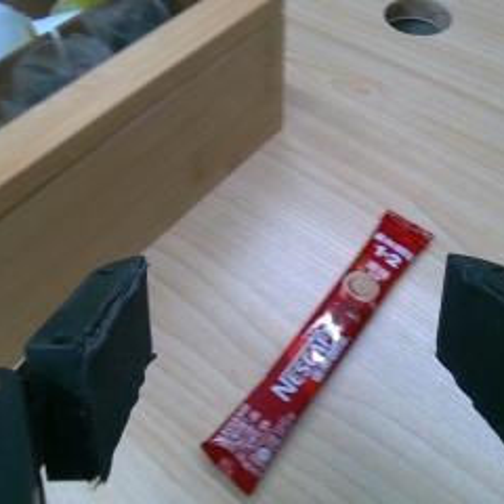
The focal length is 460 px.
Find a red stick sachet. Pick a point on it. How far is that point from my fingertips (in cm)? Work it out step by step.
Where the fingertips would meet: at (291, 278), depth ≈ 11.2 cm
Red stick sachet: at (242, 446), depth ≈ 17.8 cm
Forward = object depth - fingertip depth = 17.8 - 11.2 = 6.6 cm
Right of the fingertips ≈ -1.4 cm
Down from the fingertips ≈ 7.0 cm
Distance = √(forward² + right² + down²) = √(6.6² + (-1.4)² + 7.0²) = 9.7 cm
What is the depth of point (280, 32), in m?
0.229
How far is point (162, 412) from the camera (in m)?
0.195
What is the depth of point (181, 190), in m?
0.235
